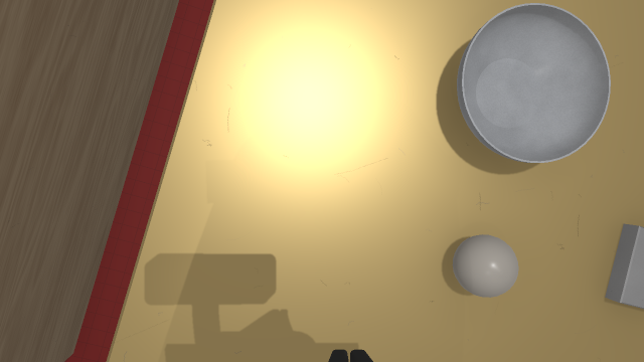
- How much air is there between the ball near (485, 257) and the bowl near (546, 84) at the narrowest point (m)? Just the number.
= 0.050
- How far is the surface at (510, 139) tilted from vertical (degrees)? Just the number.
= 54
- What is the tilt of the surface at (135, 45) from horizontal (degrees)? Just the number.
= 90
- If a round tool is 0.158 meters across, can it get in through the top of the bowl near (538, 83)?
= No
